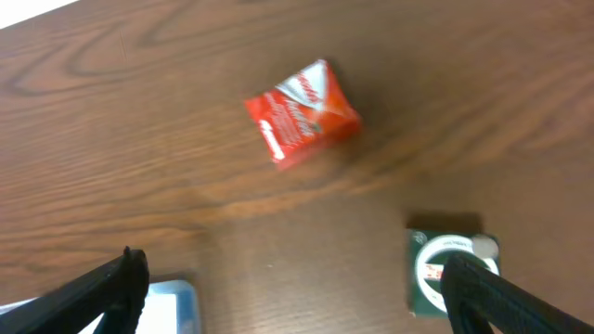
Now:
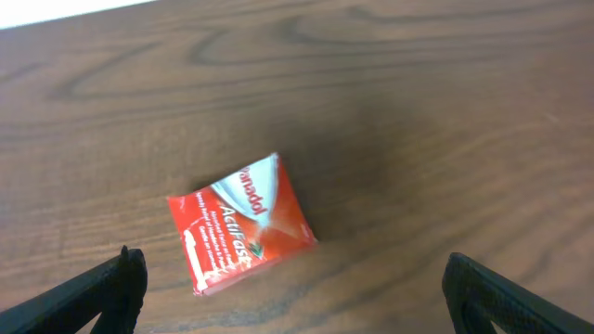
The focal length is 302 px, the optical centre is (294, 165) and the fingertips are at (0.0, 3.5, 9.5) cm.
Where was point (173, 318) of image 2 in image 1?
[257, 190]
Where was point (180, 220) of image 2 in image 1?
[256, 113]
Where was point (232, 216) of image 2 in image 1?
[295, 106]
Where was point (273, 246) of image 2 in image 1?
[328, 123]
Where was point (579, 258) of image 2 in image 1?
[580, 116]
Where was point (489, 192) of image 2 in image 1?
[502, 74]
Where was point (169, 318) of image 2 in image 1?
[254, 190]
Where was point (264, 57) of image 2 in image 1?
out of view
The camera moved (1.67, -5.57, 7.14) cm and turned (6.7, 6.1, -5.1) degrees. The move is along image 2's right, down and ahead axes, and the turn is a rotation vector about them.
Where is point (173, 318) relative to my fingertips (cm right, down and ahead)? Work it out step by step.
Match in image 1: (257, 190)
Lens distortion: small
Without the rotation = (257, 190) rotated by (-6.7, -6.1, 5.1) degrees = (219, 222)
Parallax in y = 222 - 318 = -96 px
Pixels from centre = 222 - 165 = 57 px
Depth = (focal length * move down - pixels from centre * move ahead) / parallax = (302 * (-5.57) - 57 * 7.14) / (-96) = (-1682.14 - 406.98) / (-96) = -2089.12 / (-96) = 21.8 cm
Right of the camera ~ -8.8 cm
Down from the camera ~ 11.2 cm
From the fingertips = (right, down, depth) - fingertips = (-8.8, 11.2, 21.8) - (0.0, 3.5, 9.5) = (-8.8, 7.7, 12.3) cm
If I closed now, would that point be between the fingertips? no
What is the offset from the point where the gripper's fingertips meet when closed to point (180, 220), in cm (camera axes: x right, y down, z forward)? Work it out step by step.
Match in image 1: (256, 113)
Lens distortion: small
Without the rotation = (256, 113) rotated by (-6.7, -6.1, 5.1) degrees = (227, 144)
Parallax in y = 144 - 220 = -76 px
Pixels from centre = 144 - 165 = -21 px
Depth = (focal length * move down - pixels from centre * move ahead) / parallax = (302 * (-5.57) - (-21) * 7.14) / (-76) = (-1682.14 - (-149.94)) / (-76) = -1532.2 / (-76) = 20.2 cm
Right of the camera = (x - centre x) * depth / focal length = (180 - 294) * 20.2 / 302 = -7.6 cm
Down from the camera = (y - centre y) * depth / focal length = (220 - 165) * 20.2 / 302 = 3.7 cm
From the fingertips = (right, down, depth) - fingertips = (-7.6, 3.7, 20.2) - (0.0, 3.5, 9.5) = (-7.6, 0.2, 10.7) cm
If I closed now, would that point be between the fingertips? no
